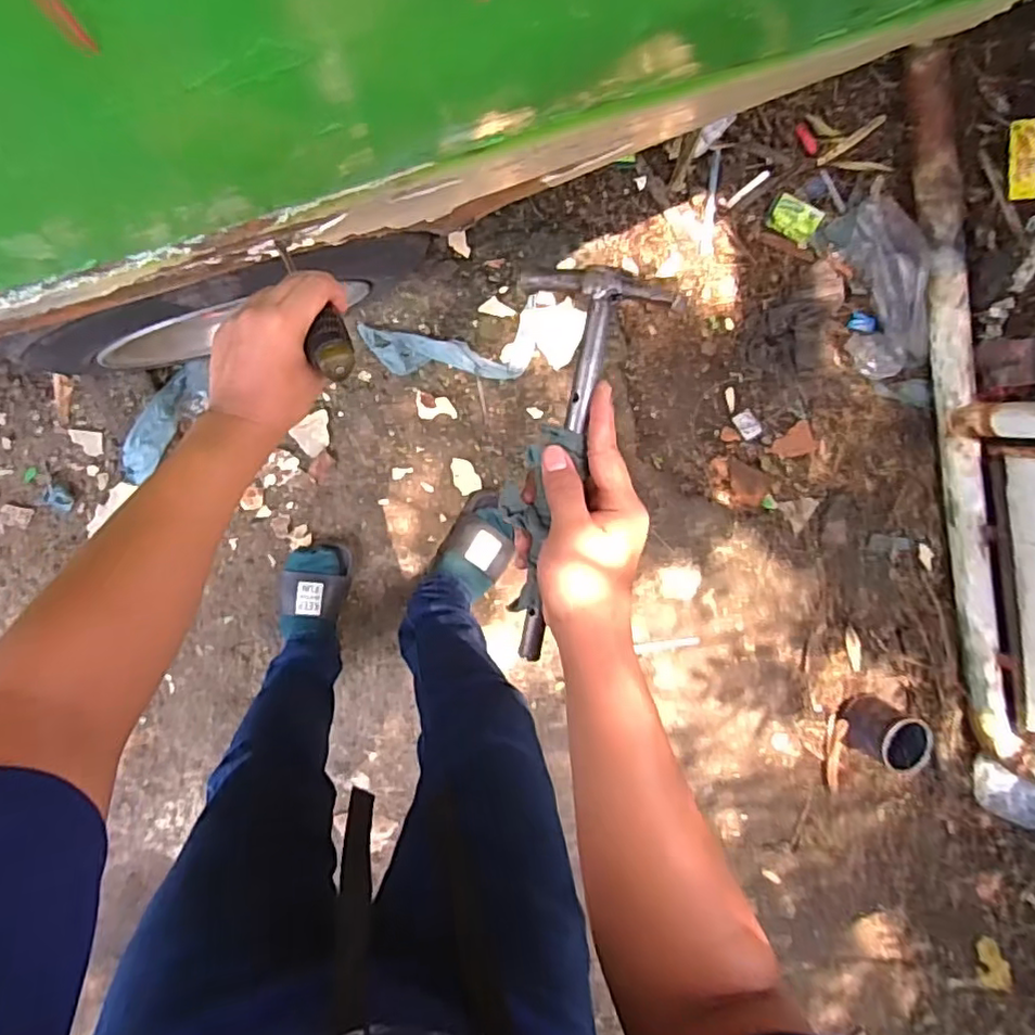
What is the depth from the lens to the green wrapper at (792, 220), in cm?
115.8
